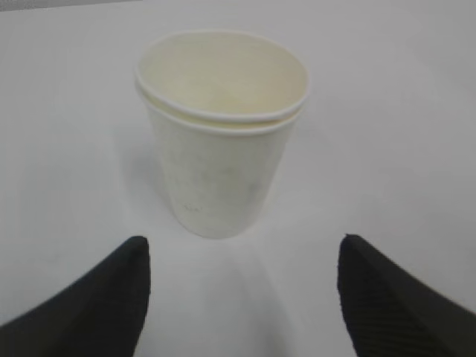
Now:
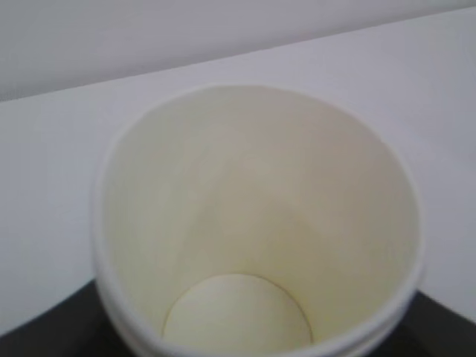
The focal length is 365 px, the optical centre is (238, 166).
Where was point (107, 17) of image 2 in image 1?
out of view
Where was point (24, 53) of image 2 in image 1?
out of view
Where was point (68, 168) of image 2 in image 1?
[137, 60]
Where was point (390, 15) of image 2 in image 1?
out of view
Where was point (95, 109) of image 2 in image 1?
[158, 19]
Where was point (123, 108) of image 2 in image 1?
[181, 21]
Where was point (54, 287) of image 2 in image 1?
[129, 134]
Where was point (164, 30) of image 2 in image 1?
out of view
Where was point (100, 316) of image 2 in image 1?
on the gripper
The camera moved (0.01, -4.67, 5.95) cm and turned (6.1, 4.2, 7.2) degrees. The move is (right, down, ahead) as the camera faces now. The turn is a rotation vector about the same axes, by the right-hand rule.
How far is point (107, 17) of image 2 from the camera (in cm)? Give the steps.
Match in image 1: out of view, so can't triangulate
Depth ≈ 35.1 cm
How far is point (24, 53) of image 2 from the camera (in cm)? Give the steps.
Match in image 1: out of view, so can't triangulate
Depth ≈ 33.7 cm
